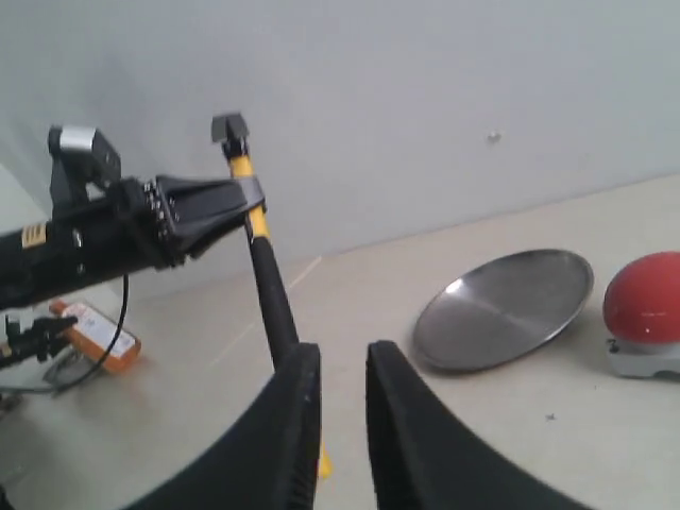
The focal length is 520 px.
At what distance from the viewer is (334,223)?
1.057 m

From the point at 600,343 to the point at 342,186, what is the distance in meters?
0.597

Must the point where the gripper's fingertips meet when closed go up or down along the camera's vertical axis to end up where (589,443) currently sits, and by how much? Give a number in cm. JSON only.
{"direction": "down", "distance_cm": 11.3}

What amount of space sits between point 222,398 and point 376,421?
74.7 cm

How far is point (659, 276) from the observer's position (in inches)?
14.70

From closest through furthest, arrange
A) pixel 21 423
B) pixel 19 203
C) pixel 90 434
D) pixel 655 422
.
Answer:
pixel 655 422
pixel 90 434
pixel 21 423
pixel 19 203

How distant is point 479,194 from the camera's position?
815mm

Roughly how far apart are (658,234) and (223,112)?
78.7 centimetres

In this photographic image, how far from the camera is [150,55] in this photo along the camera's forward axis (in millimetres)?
1061

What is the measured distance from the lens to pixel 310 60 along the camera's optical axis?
2.769 ft

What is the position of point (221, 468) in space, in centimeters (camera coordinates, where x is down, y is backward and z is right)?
(3.1, -7.0, -1.5)

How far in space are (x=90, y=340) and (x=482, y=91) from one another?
39.20 inches

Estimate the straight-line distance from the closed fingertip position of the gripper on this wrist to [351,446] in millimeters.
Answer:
435

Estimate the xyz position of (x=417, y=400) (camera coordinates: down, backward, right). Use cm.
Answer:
(2.8, -8.9, 1.3)

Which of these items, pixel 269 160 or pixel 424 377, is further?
pixel 269 160

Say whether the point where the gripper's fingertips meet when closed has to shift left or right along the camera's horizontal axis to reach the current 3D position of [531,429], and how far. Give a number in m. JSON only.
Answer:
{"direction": "right", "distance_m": 0.149}

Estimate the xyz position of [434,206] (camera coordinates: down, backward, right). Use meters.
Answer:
(-0.047, -0.883, 0.162)

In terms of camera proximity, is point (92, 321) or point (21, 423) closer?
point (92, 321)

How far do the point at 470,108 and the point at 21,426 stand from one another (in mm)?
1317

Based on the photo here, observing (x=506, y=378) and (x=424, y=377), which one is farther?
(x=424, y=377)

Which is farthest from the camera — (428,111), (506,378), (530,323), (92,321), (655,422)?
(92,321)

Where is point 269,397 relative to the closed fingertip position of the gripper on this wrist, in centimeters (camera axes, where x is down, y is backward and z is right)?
(-0.6, 3.0, -1.3)

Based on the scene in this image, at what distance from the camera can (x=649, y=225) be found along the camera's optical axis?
0.570 meters

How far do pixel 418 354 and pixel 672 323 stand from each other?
0.286 metres

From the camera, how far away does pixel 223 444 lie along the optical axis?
0.077 meters

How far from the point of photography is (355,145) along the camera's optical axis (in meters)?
0.897

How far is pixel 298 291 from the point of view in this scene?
103.0cm
